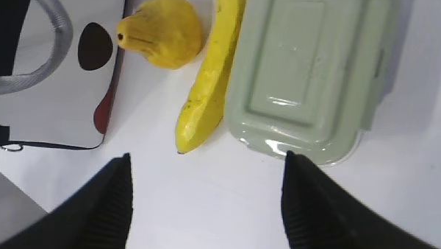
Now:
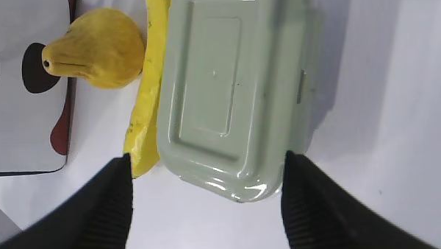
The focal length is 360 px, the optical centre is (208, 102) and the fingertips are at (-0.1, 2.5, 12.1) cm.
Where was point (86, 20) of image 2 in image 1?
[155, 2]
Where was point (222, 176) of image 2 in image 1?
[293, 141]
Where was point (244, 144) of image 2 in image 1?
[320, 113]
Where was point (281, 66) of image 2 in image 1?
[364, 43]
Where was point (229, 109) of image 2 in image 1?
[307, 81]
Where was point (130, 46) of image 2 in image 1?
[192, 30]
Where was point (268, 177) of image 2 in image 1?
[341, 142]
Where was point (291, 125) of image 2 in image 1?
[368, 96]
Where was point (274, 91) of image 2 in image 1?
[354, 66]
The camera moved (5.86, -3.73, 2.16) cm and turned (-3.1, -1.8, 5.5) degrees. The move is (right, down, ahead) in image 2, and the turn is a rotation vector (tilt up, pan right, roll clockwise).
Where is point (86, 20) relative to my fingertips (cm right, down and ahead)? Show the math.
In image 1: (155, 2)
Lens distortion: small
Corrected for the turn = (155, 2) rotated by (3.1, 1.8, -5.5) degrees = (155, -14)
Shift in x = 155 − 86 = 69 px
Pixels from centre = 155 − 208 = -53 px
Depth = (focal length × move right − pixels from centre × move ahead) ÷ shift = (360 × 5.86 − (-53) × 2.16) ÷ 69 = (2109.6 − (-114.48)) ÷ 69 = 2224.08 ÷ 69 = 32.2 cm
Right of the camera = (x − centre x) × depth ÷ focal length = (86 − 208) × 32.2 ÷ 360 = -10.9 cm
Down from the camera = (y − centre y) × depth ÷ focal length = (20 − 102) × 32.2 ÷ 360 = -7.3 cm
From the fingertips = (right, down, depth) − fingertips = (-10.9, -7.3, 32.2) − (-0.1, 2.5, 12.1) = (-10.8, -9.8, 20.1) cm
Between the fingers? no
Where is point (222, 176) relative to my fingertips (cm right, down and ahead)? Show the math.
In image 1: (293, 141)
Lens distortion: small
Corrected for the turn = (293, 141) rotated by (3.1, 1.8, -5.5) degrees = (307, 113)
Shift in x = 307 − 222 = 85 px
Pixels from centre = 307 − 208 = 99 px
Depth = (focal length × move right − pixels from centre × move ahead) ÷ shift = (360 × 5.86 − 99 × 2.16) ÷ 85 = (2109.6 − 213.84) ÷ 85 = 1895.76 ÷ 85 = 22.3 cm
Right of the camera = (x − centre x) × depth ÷ focal length = (222 − 208) × 22.3 ÷ 360 = 0.9 cm
Down from the camera = (y − centre y) × depth ÷ focal length = (176 − 102) × 22.3 ÷ 360 = 4.6 cm
From the fingertips = (right, down, depth) − fingertips = (0.9, 4.6, 22.3) − (-0.1, 2.5, 12.1) = (1.0, 2.1, 10.2) cm
Between the fingers? no
